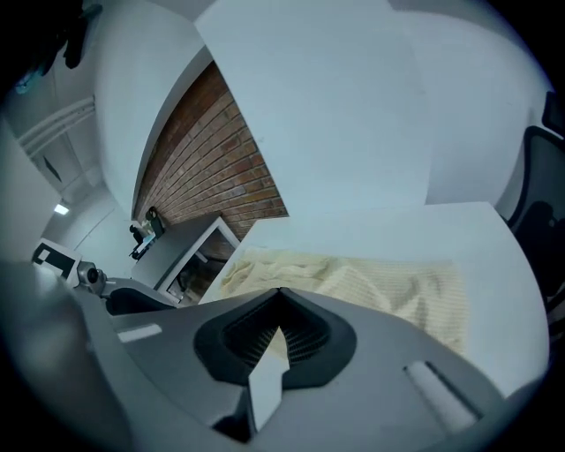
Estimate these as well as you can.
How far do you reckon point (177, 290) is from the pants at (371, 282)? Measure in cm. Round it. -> approx 227 cm
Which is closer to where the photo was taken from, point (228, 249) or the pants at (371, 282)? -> The pants at (371, 282).
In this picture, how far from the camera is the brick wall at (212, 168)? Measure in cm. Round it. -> The depth is 69 cm.
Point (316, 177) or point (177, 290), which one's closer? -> That would be point (316, 177).
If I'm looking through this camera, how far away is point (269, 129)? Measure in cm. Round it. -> I'd say 29 cm.
